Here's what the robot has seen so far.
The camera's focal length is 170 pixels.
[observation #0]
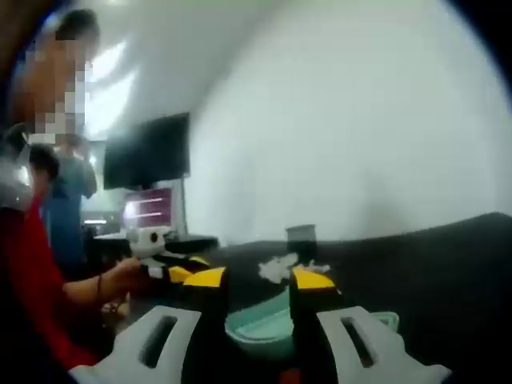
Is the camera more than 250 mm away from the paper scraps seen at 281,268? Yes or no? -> yes
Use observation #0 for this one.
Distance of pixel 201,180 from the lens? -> 1859 mm
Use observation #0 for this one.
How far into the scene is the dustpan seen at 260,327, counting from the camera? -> 148 mm
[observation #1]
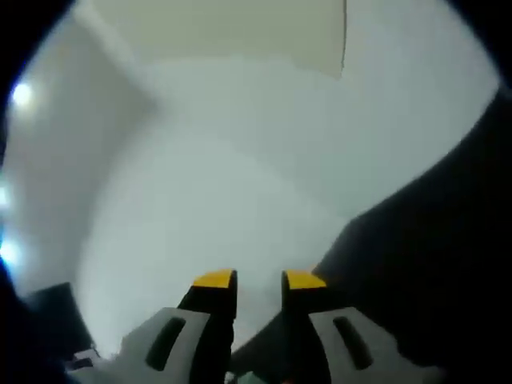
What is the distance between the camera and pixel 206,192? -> 754 mm
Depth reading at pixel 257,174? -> 716 mm
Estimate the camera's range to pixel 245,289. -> 591 mm
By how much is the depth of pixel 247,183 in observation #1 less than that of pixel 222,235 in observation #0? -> 771 mm
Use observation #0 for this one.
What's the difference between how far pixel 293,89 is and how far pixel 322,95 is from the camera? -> 133 mm
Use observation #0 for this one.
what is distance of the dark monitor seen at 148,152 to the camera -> 806 mm
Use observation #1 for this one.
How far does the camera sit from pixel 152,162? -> 926 mm
